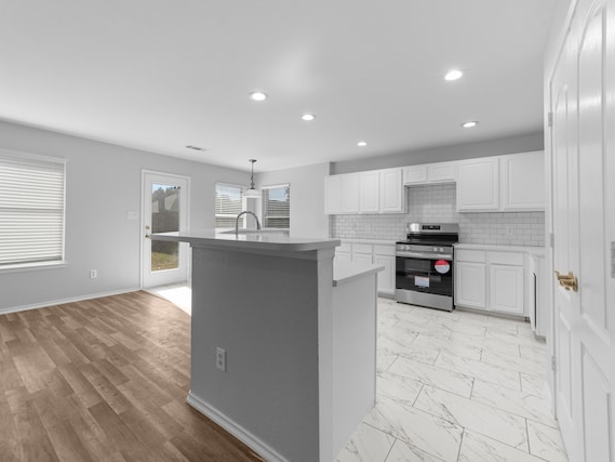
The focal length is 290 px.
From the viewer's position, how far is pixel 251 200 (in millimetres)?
7226

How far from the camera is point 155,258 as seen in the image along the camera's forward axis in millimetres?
5299

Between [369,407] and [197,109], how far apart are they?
10.9ft

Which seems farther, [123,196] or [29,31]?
[123,196]

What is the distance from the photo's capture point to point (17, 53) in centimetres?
218

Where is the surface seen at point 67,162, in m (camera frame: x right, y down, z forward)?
(-3.51, -0.99, 4.15)

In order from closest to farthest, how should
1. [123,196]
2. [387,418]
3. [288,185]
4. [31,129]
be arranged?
[387,418] → [31,129] → [123,196] → [288,185]

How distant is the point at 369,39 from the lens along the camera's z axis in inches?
81.6

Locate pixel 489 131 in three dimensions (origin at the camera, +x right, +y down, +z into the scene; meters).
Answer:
(2.48, -1.36, 4.08)

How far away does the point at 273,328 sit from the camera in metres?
1.49

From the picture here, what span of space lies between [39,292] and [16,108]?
241 cm

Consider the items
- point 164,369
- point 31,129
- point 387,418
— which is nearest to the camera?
point 387,418

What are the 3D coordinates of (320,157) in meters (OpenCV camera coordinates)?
(0.24, -1.42, 5.64)

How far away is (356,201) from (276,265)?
4.15 metres

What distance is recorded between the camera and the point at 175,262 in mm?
5670

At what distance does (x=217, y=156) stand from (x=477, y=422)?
5273 mm

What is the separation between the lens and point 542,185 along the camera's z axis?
12.6ft

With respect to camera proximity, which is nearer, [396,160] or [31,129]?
[31,129]

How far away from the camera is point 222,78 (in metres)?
2.59

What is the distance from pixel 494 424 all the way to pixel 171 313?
3642 mm

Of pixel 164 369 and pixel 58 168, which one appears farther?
pixel 58 168

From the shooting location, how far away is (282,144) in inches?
186

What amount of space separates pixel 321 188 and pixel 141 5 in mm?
4600
